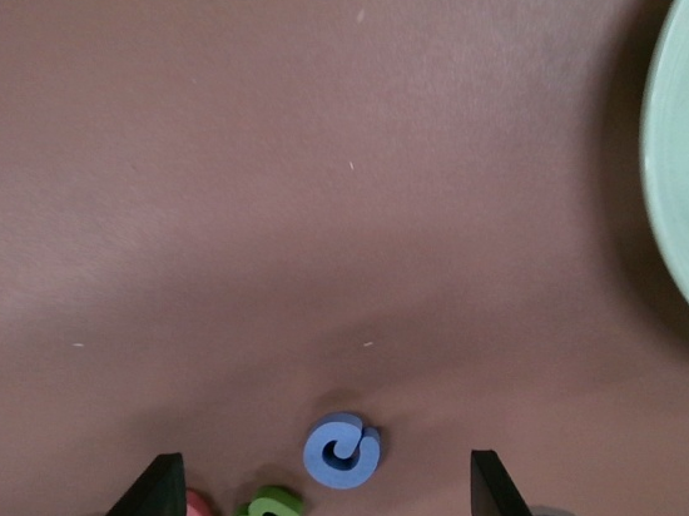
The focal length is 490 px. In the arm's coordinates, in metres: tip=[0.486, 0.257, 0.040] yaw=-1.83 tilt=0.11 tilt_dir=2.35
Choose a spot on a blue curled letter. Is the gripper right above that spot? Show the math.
Blue curled letter: pixel (341, 451)
Spot straight below the gripper: (339, 402)
Error right in the image ≈ 0.001 m
Error up in the image ≈ -0.018 m
Image right, in the arm's axes = (cos(yaw), sin(yaw)) = (cos(-1.83), sin(-1.83)) = (-0.256, -0.967)
Image up, in the arm's axes = (-sin(yaw), cos(yaw)) = (0.967, -0.256)
Move = error right * image right + error up * image up = 0.001 * (-0.256, -0.967) + (-0.018) * (0.967, -0.256) = (-0.018, 0.004) m
Goal = tip + move = (0.486, 0.257) + (-0.018, 0.004) = (0.468, 0.261) m
Length of the move = sqrt((-0.018)^2 + 0.004^2) = 0.018 m
Lined up (within 0.02 m)? 0.018 < 0.02, so yes
